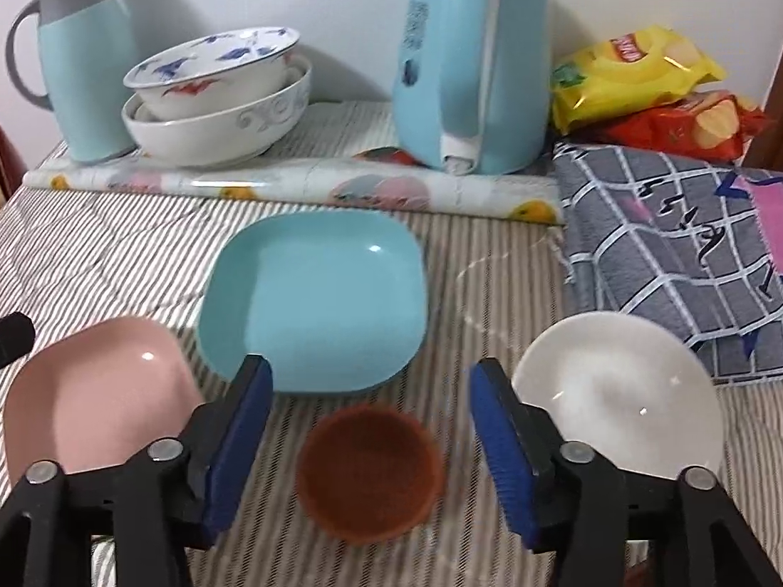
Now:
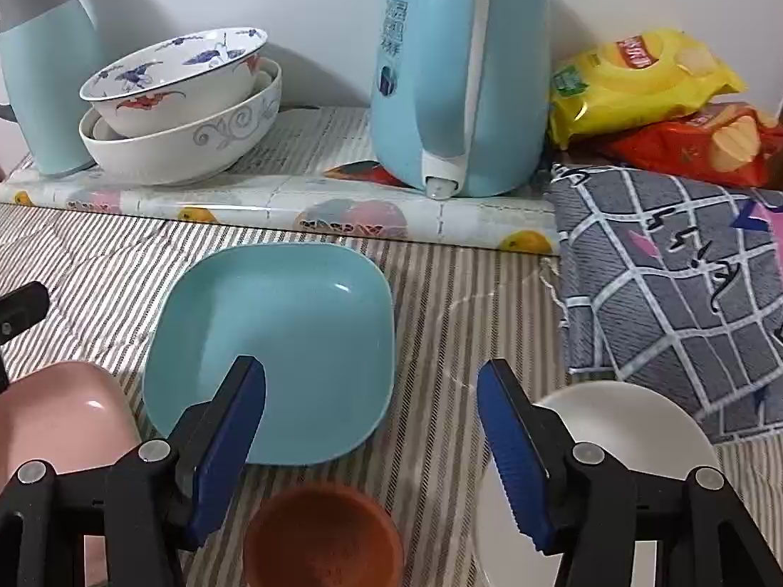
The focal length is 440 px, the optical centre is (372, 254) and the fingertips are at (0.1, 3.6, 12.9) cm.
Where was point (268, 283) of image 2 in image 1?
[309, 247]
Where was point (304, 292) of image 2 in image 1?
[341, 254]
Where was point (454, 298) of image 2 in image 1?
[472, 259]
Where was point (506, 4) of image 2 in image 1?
[512, 7]
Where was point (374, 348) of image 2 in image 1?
[405, 299]
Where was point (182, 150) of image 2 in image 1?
[225, 132]
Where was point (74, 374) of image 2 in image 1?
[124, 329]
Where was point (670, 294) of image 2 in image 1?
[661, 247]
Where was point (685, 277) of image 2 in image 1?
[674, 237]
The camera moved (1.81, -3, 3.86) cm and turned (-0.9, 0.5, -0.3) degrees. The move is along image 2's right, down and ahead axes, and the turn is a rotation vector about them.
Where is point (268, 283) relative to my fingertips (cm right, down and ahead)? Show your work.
Same point in image 1: (309, 247)
Lens distortion: small
Corrected for the turn = (309, 247) rotated by (0.9, -0.5, 0.3) degrees = (305, 240)
Parallax in y = 240 − 283 = -43 px
Pixels from centre = 240 − 254 = -14 px
Depth = (focal length × move down − pixels from centre × move ahead) / parallax = (440 × (-3) − (-14) × 3.86) / (-43) = (-1320 − (-54.04)) / (-43) = -1265.96 / (-43) = 29.4 cm
Right of the camera = (x − centre x) × depth / focal length = (268 − 372) × 29.4 / 440 = -6.9 cm
Down from the camera = (y − centre y) × depth / focal length = (283 − 254) × 29.4 / 440 = 1.9 cm
From the fingertips = (right, down, depth) − fingertips = (-6.9, 1.9, 29.4) − (0.1, 3.6, 12.9) = (-7.0, -1.7, 16.5) cm
Is that point where the fingertips would close? no
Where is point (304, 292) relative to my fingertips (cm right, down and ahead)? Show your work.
Same point in image 1: (341, 254)
Lens distortion: small
Corrected for the turn = (341, 254) rotated by (0.9, -0.5, 0.3) degrees = (337, 247)
Parallax in y = 247 − 292 = -45 px
Pixels from centre = 247 − 254 = -7 px
Depth = (focal length × move down − pixels from centre × move ahead) / parallax = (440 × (-3) − (-7) × 3.86) / (-45) = (-1320 − (-27.02)) / (-45) = -1292.98 / (-45) = 28.7 cm
Right of the camera = (x − centre x) × depth / focal length = (304 − 372) × 28.7 / 440 = -4.4 cm
Down from the camera = (y − centre y) × depth / focal length = (292 − 254) × 28.7 / 440 = 2.5 cm
From the fingertips = (right, down, depth) − fingertips = (-4.4, 2.5, 28.7) − (0.1, 3.6, 12.9) = (-4.5, -1.1, 15.8) cm
Is that point where the fingertips would close? no
